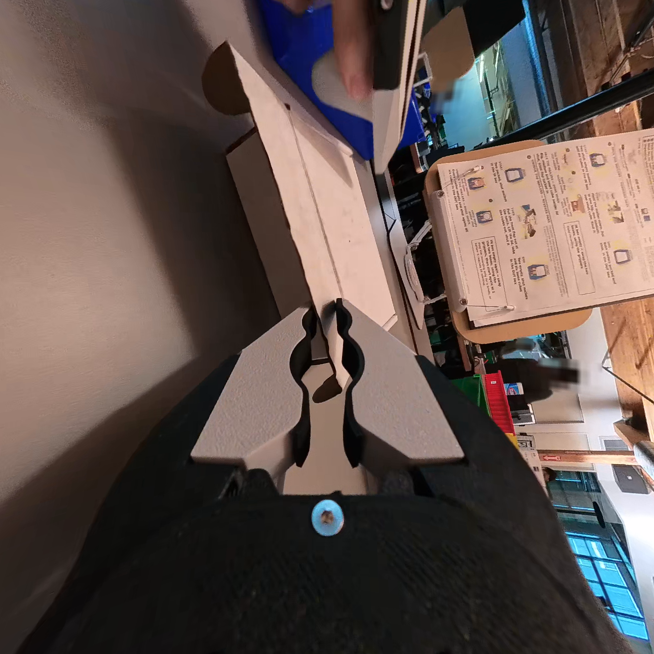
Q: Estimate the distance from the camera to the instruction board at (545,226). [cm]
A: 47
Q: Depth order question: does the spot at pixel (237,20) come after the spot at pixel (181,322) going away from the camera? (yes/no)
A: yes
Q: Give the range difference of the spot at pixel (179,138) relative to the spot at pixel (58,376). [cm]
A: 6
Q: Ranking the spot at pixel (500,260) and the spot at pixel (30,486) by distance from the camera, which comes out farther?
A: spot at pixel (500,260)
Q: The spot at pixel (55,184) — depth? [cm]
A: 10
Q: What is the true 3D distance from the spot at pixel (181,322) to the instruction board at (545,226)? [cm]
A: 59
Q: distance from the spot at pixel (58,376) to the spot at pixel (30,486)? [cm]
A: 3
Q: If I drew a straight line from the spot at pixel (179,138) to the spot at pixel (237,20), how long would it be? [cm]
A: 17
